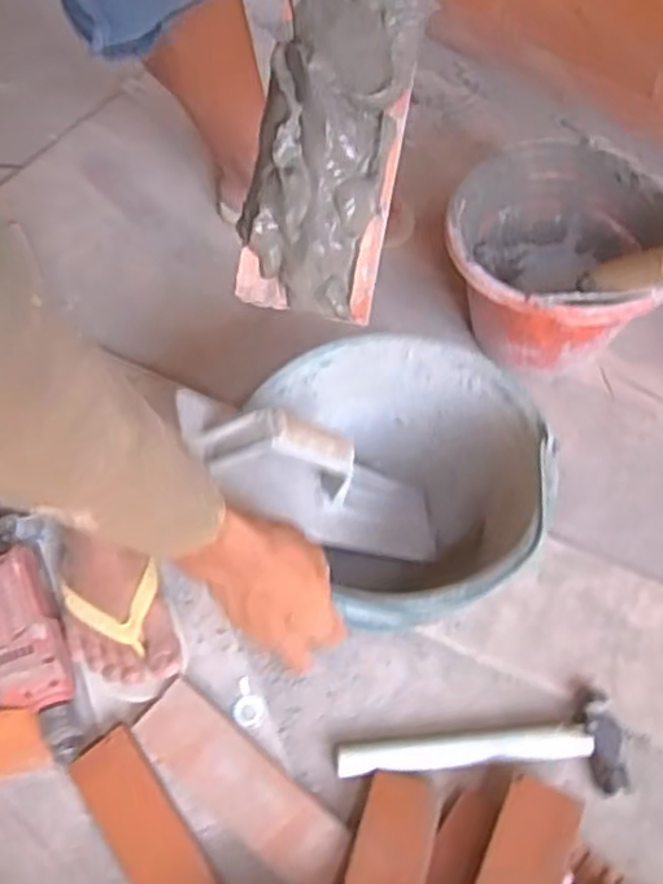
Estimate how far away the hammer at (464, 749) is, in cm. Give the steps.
Opposite edges: (335, 747), (627, 766)
True size across the line of sight ~ 26.1 cm
Size in the image = sqrt((627 - 335)**2 + (766 - 747)**2) = 293 px
Focal length ~ 800 px
Distance = focal length * true size / size in the image = 800 * 26.1 / 293 = 71.3 cm
